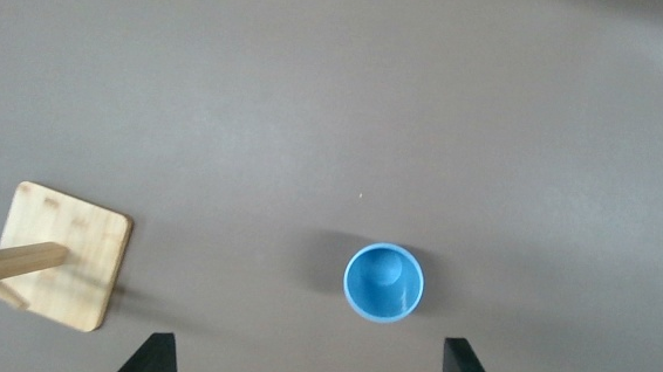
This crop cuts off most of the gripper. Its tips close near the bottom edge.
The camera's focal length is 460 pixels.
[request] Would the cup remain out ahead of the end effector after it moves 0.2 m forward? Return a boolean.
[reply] true
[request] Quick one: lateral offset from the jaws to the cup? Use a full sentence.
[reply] The off-center distance of the cup from the gripper centerline is 0.064 m to the right.
